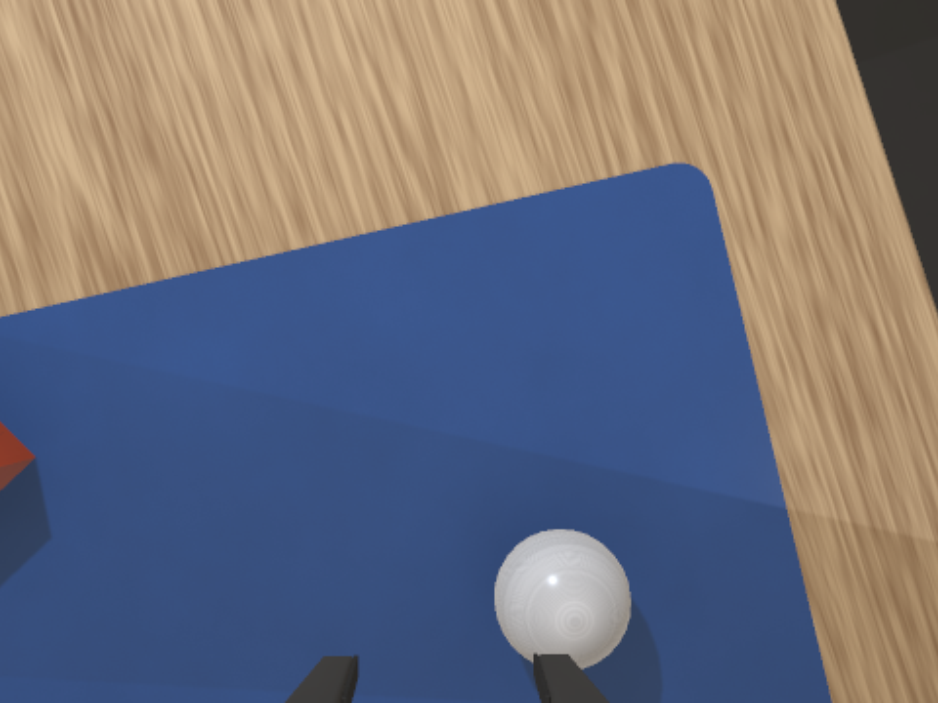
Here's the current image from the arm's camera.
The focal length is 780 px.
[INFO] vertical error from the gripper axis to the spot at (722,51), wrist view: 16 cm up.
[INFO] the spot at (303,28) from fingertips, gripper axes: 5 cm to the left / 17 cm up / 12 cm forward.
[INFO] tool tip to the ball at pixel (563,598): 9 cm.
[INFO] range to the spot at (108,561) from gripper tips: 16 cm.
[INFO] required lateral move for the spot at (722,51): Right.
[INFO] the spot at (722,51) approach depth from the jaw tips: 12 cm.
